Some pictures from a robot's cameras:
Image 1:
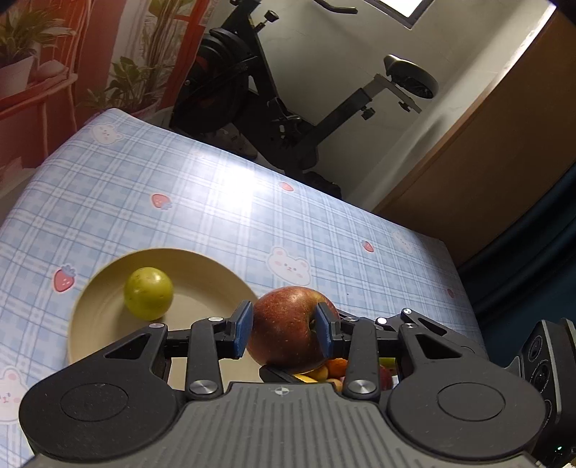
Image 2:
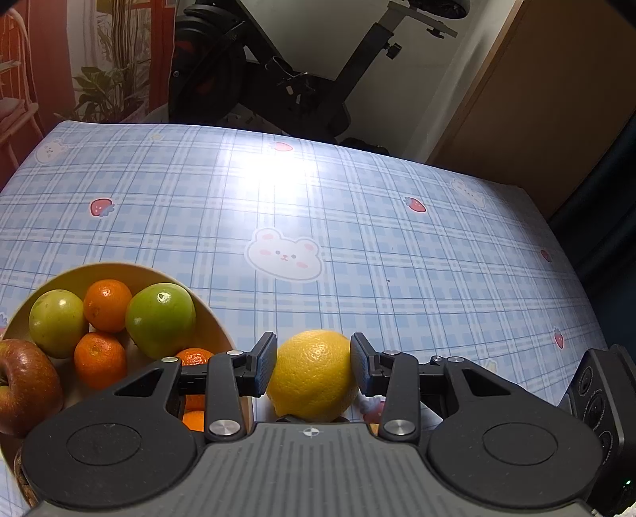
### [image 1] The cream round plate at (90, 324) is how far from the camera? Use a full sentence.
Seen from the camera, the cream round plate at (90, 324) lies at a depth of 18 centimetres.

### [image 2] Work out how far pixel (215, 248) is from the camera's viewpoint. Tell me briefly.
Pixel (215, 248) is at a depth of 24 centimetres.

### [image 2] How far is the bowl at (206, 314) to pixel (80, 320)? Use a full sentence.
Measured point to point, the bowl at (206, 314) and pixel (80, 320) are 9 centimetres apart.

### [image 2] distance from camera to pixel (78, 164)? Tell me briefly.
The camera is separated from pixel (78, 164) by 25 centimetres.

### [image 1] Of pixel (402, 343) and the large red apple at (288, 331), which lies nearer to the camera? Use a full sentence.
Of pixel (402, 343) and the large red apple at (288, 331), the shallower in depth is pixel (402, 343).

